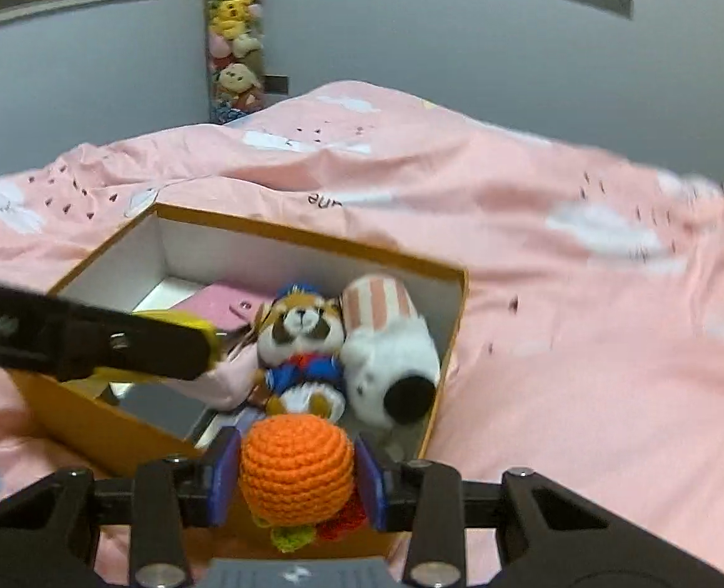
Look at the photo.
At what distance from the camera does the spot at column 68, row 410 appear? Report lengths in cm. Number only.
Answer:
25
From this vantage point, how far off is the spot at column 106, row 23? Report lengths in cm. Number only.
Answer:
133
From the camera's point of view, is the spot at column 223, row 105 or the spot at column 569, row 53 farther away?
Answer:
spot at column 223, row 105
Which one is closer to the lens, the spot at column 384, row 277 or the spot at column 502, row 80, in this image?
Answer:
spot at column 384, row 277
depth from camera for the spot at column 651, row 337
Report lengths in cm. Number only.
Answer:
43
